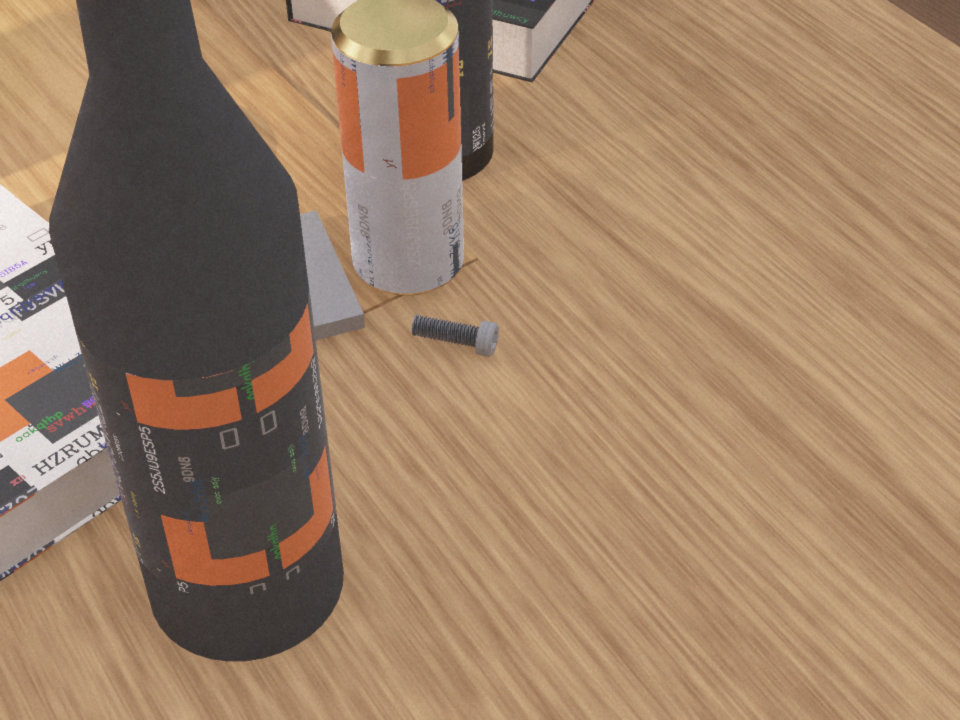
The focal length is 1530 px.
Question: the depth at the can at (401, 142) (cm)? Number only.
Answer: 64.8

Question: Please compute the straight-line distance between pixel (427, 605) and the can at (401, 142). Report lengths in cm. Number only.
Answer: 19.6

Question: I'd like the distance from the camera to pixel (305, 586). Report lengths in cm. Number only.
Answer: 56.2

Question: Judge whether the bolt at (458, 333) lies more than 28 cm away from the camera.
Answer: Yep

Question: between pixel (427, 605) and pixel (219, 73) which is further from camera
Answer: pixel (219, 73)

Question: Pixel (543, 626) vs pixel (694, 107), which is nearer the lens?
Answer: pixel (543, 626)

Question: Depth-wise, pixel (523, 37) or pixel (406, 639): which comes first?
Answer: pixel (406, 639)

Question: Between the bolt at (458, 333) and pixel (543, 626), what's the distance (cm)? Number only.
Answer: 15.5

